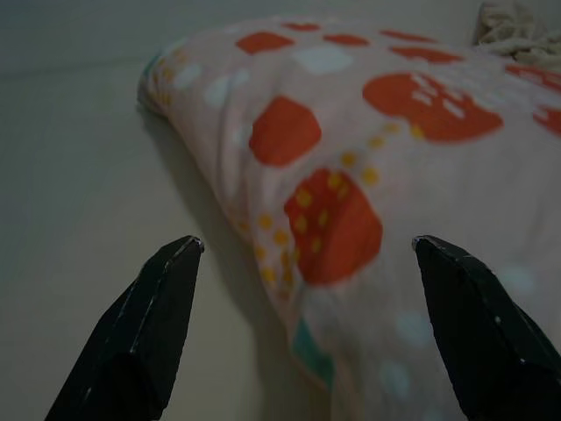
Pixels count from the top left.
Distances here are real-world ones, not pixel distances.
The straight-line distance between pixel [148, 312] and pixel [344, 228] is 0.120m.
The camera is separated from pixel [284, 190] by 0.222m.
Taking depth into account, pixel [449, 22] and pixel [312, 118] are 0.861m apart.
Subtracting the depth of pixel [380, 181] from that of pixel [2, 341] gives 0.082m.
